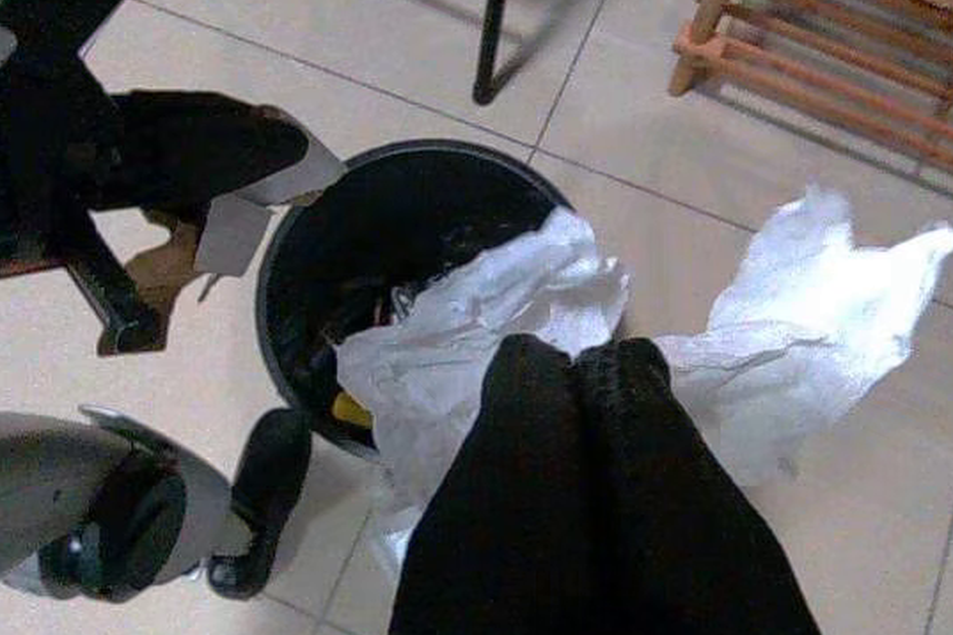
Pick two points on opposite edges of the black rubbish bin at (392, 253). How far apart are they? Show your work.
Real size ≈ 22.7 cm
Edges: (283, 396), (477, 145)
Apparent size = sqrt((477 - 283)^2 + (396 - 145)^2) = 317 px
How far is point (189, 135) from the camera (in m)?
0.203
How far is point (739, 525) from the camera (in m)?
0.063
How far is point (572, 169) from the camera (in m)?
0.800
